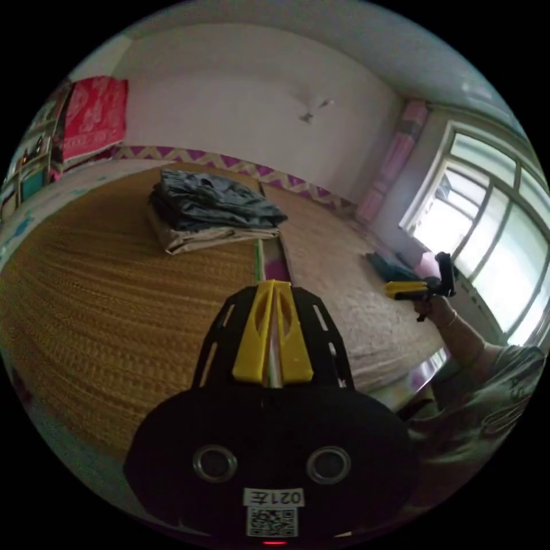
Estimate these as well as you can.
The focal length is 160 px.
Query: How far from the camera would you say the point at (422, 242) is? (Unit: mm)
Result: 1341 mm
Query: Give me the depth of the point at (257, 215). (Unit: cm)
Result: 52.1 cm
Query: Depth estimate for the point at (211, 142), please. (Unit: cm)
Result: 128.3 cm
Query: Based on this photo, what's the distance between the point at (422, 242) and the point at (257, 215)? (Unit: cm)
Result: 186.4 cm
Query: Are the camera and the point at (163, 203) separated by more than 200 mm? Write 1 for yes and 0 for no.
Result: 1
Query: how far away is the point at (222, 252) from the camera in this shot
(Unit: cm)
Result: 41.5 cm
